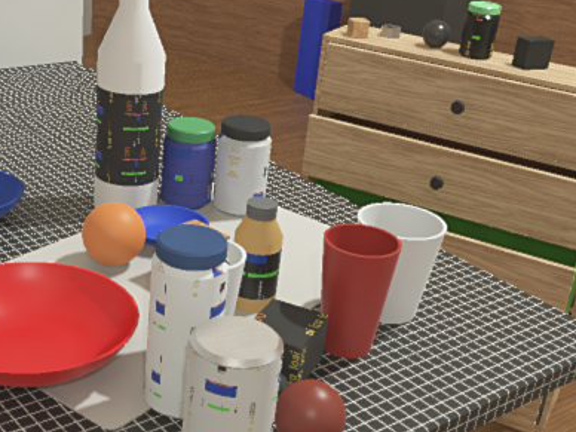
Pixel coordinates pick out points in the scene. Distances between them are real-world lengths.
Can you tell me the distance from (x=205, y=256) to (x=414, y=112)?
4.354 ft

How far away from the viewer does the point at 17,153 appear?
1.25 metres

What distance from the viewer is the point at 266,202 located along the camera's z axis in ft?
2.97

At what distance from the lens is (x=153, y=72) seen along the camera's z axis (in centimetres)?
104.0

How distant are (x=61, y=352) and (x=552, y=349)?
1.556ft

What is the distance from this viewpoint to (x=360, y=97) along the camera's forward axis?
6.567 feet

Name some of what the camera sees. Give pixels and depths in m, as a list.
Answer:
- jar [181, 308]: 0.705 m
- bottle [260, 254]: 0.901 m
- ball [113, 233]: 0.944 m

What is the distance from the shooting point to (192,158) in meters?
1.10

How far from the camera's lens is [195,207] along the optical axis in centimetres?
113.2

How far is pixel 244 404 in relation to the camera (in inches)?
25.05

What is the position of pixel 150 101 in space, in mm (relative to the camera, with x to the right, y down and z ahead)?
(-154, -128, 1052)

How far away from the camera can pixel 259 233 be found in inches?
35.30

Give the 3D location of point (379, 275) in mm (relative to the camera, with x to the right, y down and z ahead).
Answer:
(80, 52, 834)
